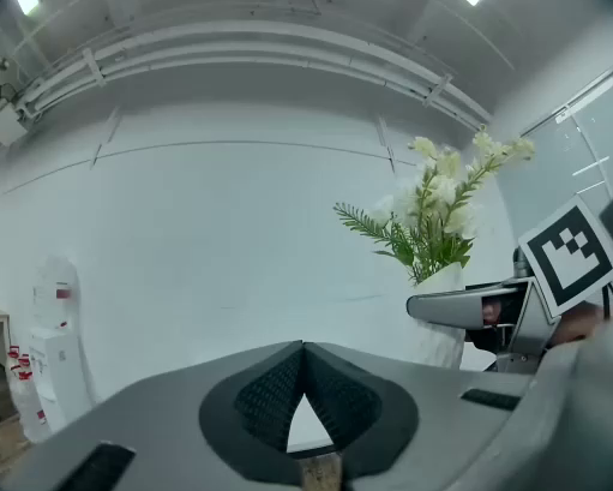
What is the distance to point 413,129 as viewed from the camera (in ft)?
5.895

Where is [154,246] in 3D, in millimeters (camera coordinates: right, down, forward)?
(-1015, 6, 1002)

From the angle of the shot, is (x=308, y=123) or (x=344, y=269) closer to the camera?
(x=344, y=269)

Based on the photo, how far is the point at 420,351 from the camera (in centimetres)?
15.9

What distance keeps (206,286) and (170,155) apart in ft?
3.573

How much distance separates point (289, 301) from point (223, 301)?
0.404 m

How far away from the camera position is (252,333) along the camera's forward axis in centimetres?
100.1

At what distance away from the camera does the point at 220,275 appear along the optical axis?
1.048 meters

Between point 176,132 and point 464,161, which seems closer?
point 176,132

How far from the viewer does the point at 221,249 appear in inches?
42.80

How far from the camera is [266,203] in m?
1.216

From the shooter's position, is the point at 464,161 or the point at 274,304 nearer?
the point at 274,304

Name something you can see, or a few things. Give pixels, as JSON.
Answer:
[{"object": "flowers", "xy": [439, 210]}]

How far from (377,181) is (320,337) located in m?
1.302

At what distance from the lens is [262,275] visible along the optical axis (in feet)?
3.599

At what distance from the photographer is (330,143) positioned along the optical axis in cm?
145.2

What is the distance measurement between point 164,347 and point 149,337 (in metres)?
0.126

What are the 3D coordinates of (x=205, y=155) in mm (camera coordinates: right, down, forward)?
(-779, -698, 1216)
